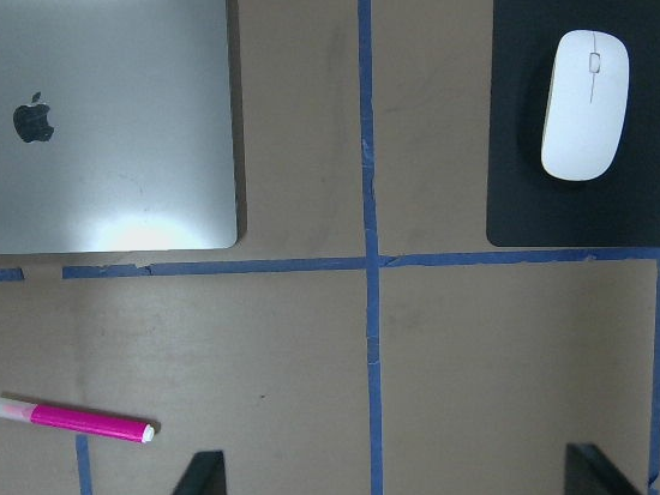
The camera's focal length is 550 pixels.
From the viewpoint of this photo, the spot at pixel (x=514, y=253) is 44.6 centimetres away.
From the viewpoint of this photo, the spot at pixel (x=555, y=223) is 44.3 centimetres away.
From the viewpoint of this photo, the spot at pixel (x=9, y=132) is 44.0 centimetres away.
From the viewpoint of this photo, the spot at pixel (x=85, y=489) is 47.8 centimetres away.
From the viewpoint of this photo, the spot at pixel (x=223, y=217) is 44.3 centimetres away.
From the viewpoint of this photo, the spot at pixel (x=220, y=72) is 43.2 centimetres away.
